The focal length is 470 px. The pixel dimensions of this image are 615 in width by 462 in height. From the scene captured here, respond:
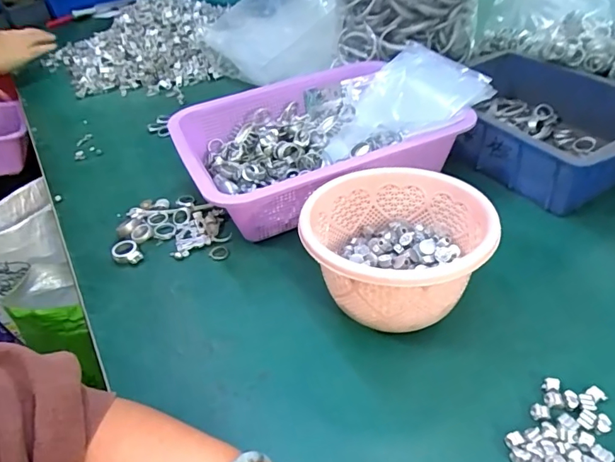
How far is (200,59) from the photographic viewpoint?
86.3 cm

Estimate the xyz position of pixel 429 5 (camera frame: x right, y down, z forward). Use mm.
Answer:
(160, -296, 614)

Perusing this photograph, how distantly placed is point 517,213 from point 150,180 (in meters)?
0.439

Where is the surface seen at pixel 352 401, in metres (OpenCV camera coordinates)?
(0.034, 0.128, 0.352)

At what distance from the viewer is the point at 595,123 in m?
0.551

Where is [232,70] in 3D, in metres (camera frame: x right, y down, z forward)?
(-0.134, -0.288, 0.838)

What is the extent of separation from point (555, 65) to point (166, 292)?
21.47 inches

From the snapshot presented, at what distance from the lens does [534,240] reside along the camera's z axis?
1.546ft

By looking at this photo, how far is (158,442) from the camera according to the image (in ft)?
0.881

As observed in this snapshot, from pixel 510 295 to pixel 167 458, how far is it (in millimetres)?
308

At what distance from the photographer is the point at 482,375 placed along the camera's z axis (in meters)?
0.353

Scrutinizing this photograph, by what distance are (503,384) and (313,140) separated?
1.127 ft

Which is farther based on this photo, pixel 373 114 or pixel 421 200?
pixel 373 114

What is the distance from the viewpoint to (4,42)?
874mm

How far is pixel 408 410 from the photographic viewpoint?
343mm

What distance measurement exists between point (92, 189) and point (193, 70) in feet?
1.140

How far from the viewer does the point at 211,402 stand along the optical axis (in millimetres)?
358

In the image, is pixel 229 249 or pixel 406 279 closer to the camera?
pixel 406 279

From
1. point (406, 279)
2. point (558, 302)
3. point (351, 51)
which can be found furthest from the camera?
point (351, 51)

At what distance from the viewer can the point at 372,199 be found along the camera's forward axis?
0.434 m

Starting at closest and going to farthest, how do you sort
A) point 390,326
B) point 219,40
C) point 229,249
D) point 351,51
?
point 390,326, point 229,249, point 351,51, point 219,40

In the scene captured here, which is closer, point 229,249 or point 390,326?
point 390,326

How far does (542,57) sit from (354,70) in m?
0.246
